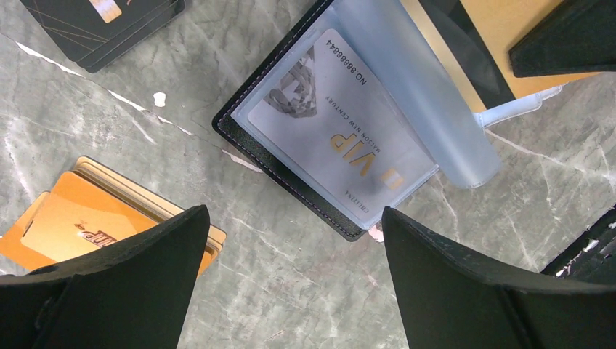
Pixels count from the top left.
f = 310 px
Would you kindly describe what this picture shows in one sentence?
Several card-like items lie on a marbled surface, with the dark fingers of a gripper visible at the edges of the view.
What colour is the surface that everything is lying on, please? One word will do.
Grey
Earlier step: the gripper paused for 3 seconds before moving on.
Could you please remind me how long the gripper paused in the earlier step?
3 seconds
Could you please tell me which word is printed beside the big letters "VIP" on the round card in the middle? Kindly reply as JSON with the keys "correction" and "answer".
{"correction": "The card with the big letters VIP is rectangular, not round.", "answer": "The word MILLION is printed on it."}
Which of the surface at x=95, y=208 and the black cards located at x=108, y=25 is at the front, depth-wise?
The black cards located at x=108, y=25
